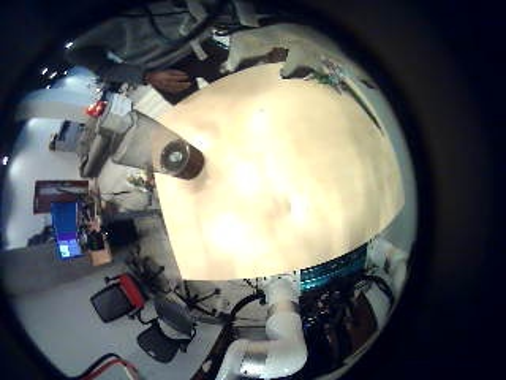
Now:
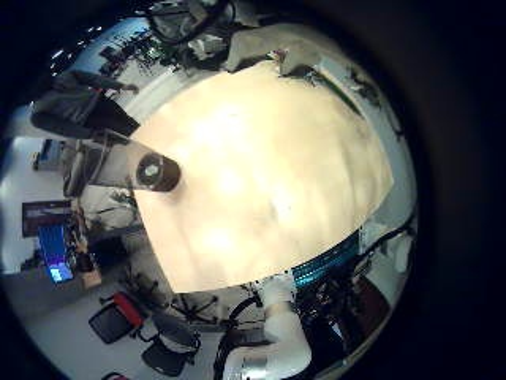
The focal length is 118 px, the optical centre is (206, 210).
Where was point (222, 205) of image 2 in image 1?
[241, 197]
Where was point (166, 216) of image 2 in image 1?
[184, 203]
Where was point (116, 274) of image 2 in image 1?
[124, 255]
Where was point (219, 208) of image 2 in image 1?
[237, 200]
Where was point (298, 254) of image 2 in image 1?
[309, 254]
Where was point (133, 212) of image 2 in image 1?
[149, 197]
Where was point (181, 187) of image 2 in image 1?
[202, 176]
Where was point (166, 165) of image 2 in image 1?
[192, 153]
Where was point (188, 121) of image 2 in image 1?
[214, 112]
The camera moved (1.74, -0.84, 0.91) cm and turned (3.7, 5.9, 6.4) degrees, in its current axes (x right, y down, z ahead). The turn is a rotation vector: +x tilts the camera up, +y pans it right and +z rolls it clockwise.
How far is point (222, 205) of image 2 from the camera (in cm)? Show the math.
In image 1: (241, 197)
Lens distortion: small
Corrected for the turn = (241, 197) rotated by (-3.7, -5.9, -6.4) degrees = (227, 202)
Disparity in x = 227 - 222 = 5 px, too small to triangulate
Estimated depth ~ 34.2 cm
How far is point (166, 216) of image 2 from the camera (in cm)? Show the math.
In image 1: (184, 203)
Lens distortion: small
Corrected for the turn = (184, 203) rotated by (-3.7, -5.9, -6.4) degrees = (171, 214)
Disparity in x = 171 - 166 = 5 px, too small to triangulate
Estimated depth ~ 40.8 cm
